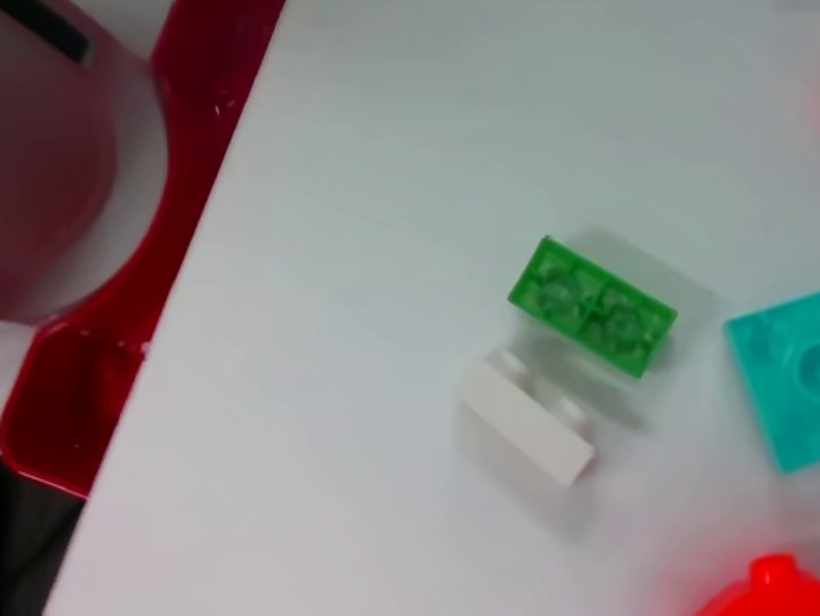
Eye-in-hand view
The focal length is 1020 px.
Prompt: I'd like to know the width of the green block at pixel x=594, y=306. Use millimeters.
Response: Something like 16 millimeters.

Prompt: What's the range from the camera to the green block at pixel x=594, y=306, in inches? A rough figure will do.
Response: Roughly 8 inches from the viewpoint.

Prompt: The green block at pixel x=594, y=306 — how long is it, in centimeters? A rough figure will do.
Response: 3 centimeters or so.

